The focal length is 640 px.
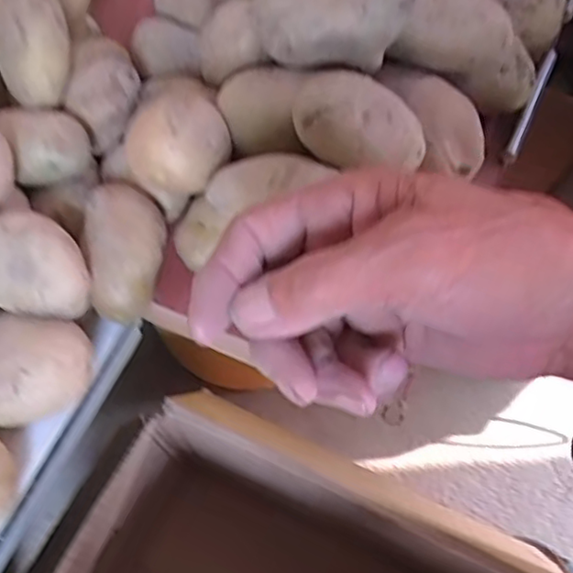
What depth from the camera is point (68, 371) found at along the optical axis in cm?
36.8

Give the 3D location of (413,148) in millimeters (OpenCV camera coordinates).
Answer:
(71, -77, 370)

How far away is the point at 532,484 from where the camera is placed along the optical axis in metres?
0.751

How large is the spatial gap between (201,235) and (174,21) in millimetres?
190

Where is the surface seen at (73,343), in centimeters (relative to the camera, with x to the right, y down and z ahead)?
(-12.6, 3.4, 37.3)

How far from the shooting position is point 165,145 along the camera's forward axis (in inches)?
14.43

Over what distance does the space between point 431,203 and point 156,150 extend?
0.199 m

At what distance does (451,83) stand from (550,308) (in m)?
0.255

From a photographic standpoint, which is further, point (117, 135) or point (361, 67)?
point (117, 135)

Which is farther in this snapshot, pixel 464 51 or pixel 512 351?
pixel 464 51

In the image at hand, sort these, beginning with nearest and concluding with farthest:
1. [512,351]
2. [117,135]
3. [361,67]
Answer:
[512,351]
[361,67]
[117,135]

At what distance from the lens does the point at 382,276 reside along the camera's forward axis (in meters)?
0.207

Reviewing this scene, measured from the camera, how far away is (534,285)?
209 mm

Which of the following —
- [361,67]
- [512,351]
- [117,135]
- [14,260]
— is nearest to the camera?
[512,351]

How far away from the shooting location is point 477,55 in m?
0.417

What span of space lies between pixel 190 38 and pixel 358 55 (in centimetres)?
14.6

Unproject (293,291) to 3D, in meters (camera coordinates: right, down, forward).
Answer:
(0.002, 0.002, 0.217)

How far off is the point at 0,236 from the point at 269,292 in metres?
0.201

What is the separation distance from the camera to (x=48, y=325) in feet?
1.225

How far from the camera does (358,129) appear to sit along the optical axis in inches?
13.69

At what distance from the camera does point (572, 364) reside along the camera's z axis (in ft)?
0.771

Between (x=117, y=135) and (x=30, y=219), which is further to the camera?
(x=117, y=135)

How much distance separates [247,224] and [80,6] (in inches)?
11.73
